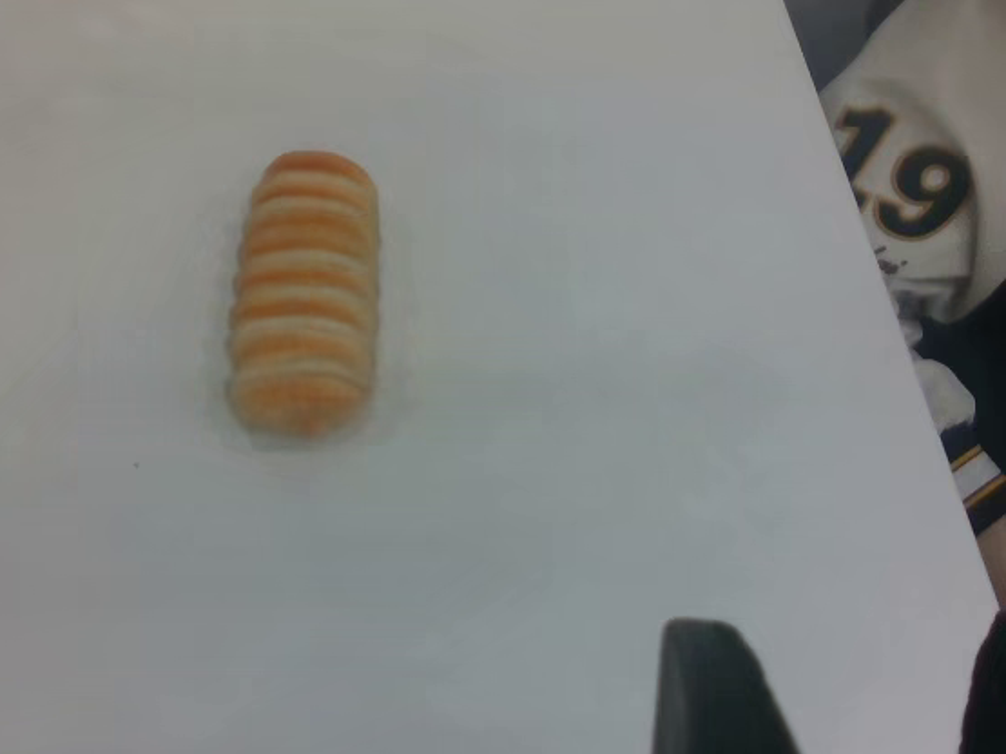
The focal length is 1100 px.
(1) What's the grasp width for the loaf?
Solution: 63 mm
(2) From this vantage point, how far off is the loaf?
Solution: 466 mm
